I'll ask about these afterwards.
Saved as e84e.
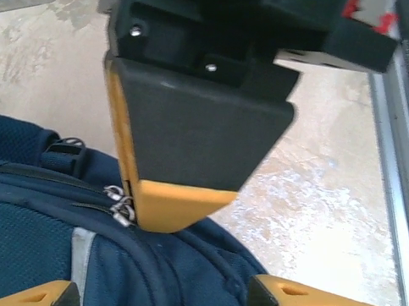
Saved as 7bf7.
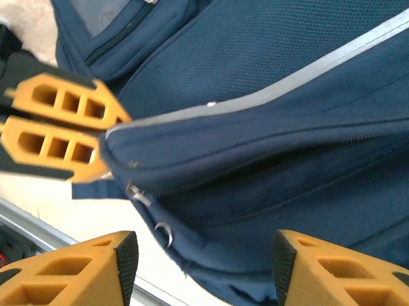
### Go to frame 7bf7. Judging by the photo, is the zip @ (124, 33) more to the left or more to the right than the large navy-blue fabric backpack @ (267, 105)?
left

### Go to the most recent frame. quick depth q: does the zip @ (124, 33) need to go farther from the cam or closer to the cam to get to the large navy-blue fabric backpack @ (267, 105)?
closer

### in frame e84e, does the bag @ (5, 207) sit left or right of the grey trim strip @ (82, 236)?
left

